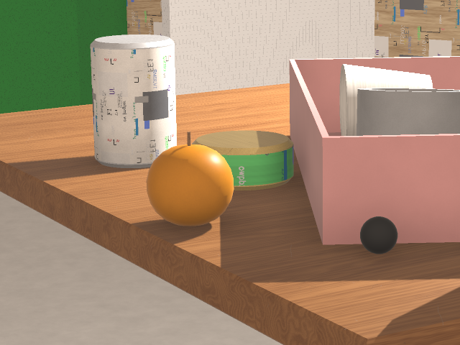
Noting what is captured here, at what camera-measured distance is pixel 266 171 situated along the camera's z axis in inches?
42.57

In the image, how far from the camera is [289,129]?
1.345 metres

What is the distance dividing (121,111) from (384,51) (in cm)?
407.0

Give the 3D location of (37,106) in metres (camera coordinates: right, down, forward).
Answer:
(-0.794, -0.273, 5.506)

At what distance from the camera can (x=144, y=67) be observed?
3.785 ft

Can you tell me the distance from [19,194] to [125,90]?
0.439 ft

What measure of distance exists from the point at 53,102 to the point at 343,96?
4407mm

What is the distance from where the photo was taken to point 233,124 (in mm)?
1374

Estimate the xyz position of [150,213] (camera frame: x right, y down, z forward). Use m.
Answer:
(-0.060, 0.031, 1.015)

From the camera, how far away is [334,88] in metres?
1.298

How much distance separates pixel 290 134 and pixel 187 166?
0.362m

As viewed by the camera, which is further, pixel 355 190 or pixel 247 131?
pixel 247 131

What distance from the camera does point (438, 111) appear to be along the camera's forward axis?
3.484ft

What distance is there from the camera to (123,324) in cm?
362.7

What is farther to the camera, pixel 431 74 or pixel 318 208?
pixel 431 74

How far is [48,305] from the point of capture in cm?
379.7

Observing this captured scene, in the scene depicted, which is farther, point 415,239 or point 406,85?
point 406,85
